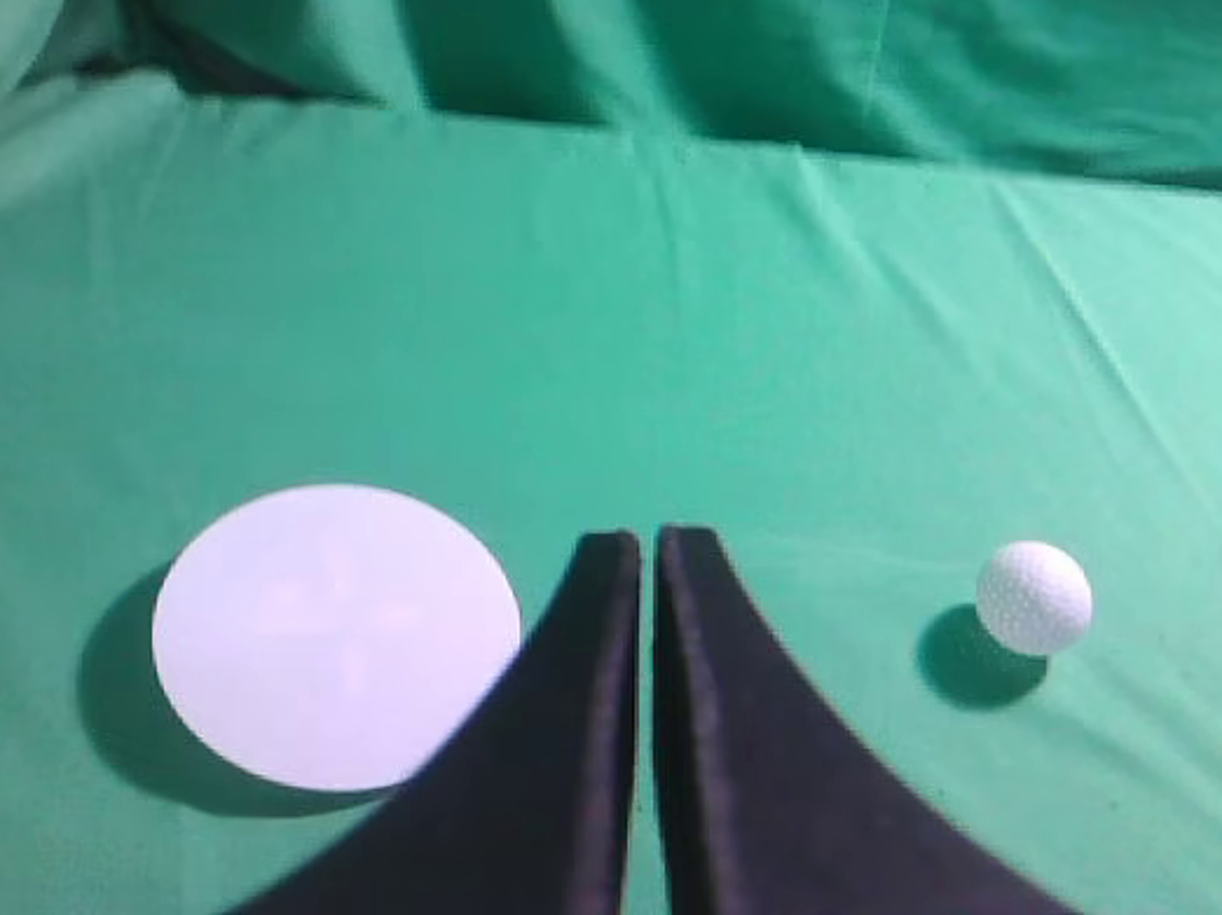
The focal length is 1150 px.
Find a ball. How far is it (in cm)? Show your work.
Location: (1033, 586)
Opposite edges: (1034, 541), (1034, 654)
Size in the image = 654 - 541 = 113 px
Actual size ≈ 4.0 cm
Distance from the camera = focal length * actual size / size in the image = 1150 * 4.0 / 113 = 40.7 cm
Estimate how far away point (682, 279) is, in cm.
61.3
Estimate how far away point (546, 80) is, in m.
0.75
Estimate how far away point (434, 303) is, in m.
0.56
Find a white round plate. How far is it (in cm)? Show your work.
Location: (335, 623)
Opposite edges: (223, 755), (430, 507)
Size in the image = sqrt((430 - 223)^2 + (755 - 507)^2) = 323 px
Actual size ≈ 11.6 cm
Distance from the camera = focal length * actual size / size in the image = 1150 * 11.6 / 323 = 41.3 cm
